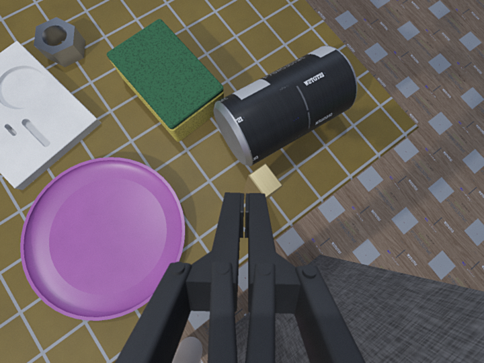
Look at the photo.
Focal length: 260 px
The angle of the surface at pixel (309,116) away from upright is 38°.
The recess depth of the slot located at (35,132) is 5 mm.
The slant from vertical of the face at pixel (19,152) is 90°.
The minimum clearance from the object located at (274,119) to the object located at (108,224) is 69 mm.
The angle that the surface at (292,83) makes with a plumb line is 84°.
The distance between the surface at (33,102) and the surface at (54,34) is 78 mm.
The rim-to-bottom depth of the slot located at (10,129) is 8 mm.
